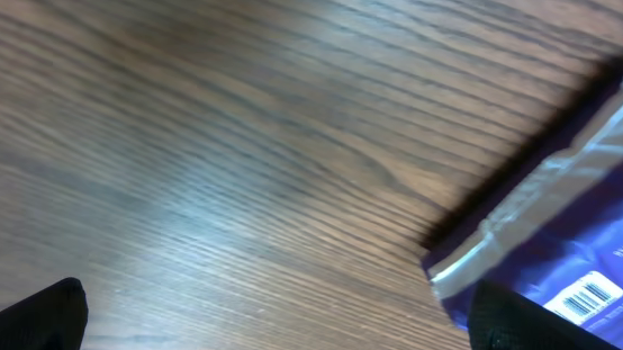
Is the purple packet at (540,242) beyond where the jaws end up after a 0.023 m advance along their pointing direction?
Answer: Yes
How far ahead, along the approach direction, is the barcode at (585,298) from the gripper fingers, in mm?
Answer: Something like 33 mm.
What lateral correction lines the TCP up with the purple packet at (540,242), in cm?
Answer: Close to 10.7 cm to the right.
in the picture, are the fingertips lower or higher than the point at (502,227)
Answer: In the picture, the fingertips appear lower than the point at (502,227).
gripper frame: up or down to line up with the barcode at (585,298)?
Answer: It's down in the gripper's frame.
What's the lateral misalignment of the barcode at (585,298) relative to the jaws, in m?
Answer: Maybe 0.122 m to the right.
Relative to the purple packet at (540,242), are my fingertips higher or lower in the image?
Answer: The fingertips are lower in the image.
